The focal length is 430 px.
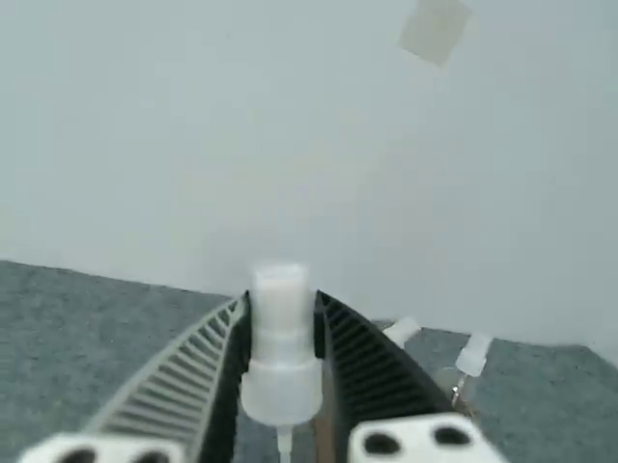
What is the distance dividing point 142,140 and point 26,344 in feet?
0.70

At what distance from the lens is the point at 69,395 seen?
34.5 cm

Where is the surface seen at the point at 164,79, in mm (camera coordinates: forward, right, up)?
(415, -136, 148)

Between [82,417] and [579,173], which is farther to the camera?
[579,173]

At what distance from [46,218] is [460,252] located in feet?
1.60

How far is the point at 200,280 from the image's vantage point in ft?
1.77

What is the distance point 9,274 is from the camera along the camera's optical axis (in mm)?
425

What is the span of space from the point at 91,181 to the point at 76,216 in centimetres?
4.7

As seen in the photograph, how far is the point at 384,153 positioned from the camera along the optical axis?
478mm

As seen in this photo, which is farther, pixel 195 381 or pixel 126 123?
pixel 126 123

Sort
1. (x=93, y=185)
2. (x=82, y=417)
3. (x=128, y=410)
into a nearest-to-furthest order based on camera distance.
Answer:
(x=128, y=410) < (x=82, y=417) < (x=93, y=185)

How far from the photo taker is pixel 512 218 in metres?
0.54

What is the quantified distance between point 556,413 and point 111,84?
58.7 centimetres

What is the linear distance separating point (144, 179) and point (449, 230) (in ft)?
1.18

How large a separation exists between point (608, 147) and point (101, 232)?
58.0 cm

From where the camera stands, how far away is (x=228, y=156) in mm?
463

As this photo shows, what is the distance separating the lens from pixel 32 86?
40.6cm

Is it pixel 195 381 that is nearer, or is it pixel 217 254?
pixel 195 381

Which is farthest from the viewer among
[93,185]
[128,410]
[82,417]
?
[93,185]

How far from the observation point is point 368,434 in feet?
0.24

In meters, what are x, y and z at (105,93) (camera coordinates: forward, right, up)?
(0.415, -0.192, 0.135)

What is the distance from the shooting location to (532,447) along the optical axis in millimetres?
444

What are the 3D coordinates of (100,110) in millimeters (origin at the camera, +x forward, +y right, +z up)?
(424, -201, 121)
